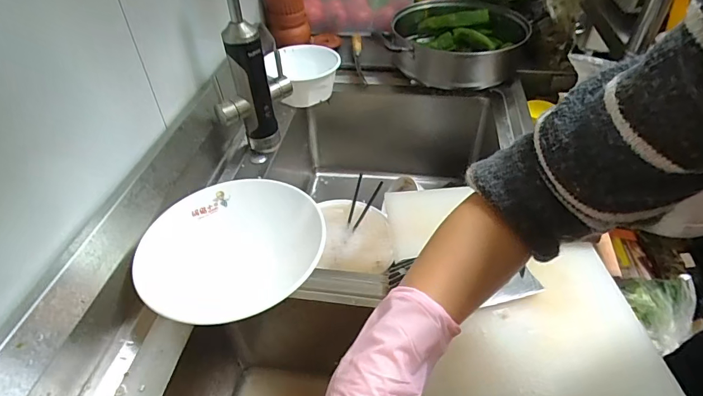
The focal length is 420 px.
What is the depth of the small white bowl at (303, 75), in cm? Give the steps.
Opposite edges: (264, 63), (341, 63)
Physical span ~ 16.5 cm
Span in pixels = 341 - 264 = 77 px
Depth = focal length * physical span / span in pixels = 420 * 16.5 / 77 = 90.0 cm
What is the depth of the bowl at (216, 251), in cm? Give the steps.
Opposite edges: (134, 252), (323, 251)
Physical span ~ 23.4 cm
Span in pixels = sqrt((323 - 134)**2 + (252 - 251)**2) = 189 px
Depth = focal length * physical span / span in pixels = 420 * 23.4 / 189 = 52.0 cm
